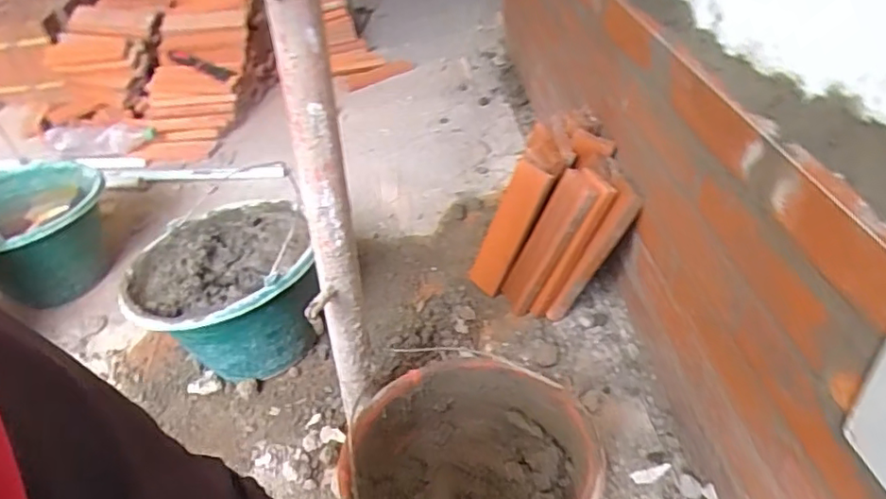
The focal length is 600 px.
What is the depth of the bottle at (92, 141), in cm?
147.7
